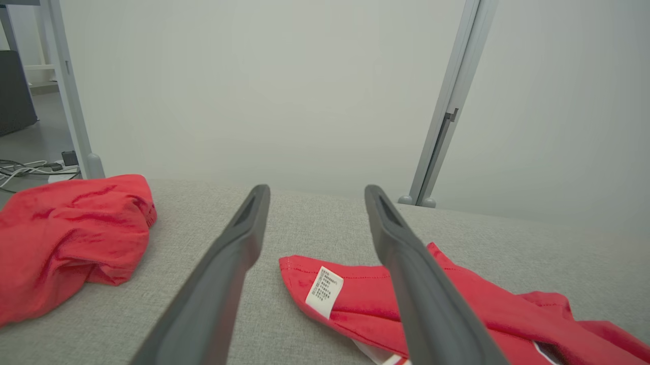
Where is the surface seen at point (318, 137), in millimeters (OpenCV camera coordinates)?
(-17, -104, 671)

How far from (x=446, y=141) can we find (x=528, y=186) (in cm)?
28.5

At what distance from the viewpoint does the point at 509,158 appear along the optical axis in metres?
0.664

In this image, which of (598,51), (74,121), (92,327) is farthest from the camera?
(74,121)

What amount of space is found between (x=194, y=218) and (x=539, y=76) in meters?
0.784

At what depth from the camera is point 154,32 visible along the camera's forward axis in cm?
58.5

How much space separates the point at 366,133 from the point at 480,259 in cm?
42.3

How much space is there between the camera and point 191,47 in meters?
0.595

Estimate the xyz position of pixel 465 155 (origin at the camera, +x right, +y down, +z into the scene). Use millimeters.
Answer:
(382, -56, 670)

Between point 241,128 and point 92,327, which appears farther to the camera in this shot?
point 241,128

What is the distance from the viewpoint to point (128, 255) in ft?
0.736

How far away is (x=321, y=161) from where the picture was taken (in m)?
0.699

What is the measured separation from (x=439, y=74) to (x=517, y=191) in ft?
1.366

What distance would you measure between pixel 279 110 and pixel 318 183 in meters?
0.232

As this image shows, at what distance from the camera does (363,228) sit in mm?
345

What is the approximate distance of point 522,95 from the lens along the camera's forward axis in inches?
23.42

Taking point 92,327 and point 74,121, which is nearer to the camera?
point 92,327

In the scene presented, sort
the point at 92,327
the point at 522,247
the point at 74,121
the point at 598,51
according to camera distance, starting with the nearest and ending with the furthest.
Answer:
1. the point at 92,327
2. the point at 522,247
3. the point at 598,51
4. the point at 74,121

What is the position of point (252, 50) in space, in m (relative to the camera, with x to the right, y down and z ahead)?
(-0.174, -0.302, 0.591)

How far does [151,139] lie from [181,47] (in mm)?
277

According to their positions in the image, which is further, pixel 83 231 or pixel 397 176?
pixel 397 176

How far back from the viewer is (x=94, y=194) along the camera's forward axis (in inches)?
9.74

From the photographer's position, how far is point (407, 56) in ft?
1.894
